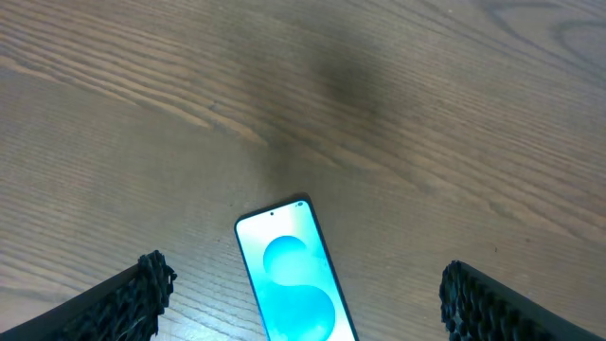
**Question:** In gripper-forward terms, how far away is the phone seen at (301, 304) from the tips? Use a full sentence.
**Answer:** In the pointing direction, the distance still to close between the jaws and the phone is 12.6 centimeters.

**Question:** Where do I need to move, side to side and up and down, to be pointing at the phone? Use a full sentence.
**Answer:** Relative to where the gripper currently aims, the phone lies 0.3 centimeters to the left and 15.9 centimeters down.

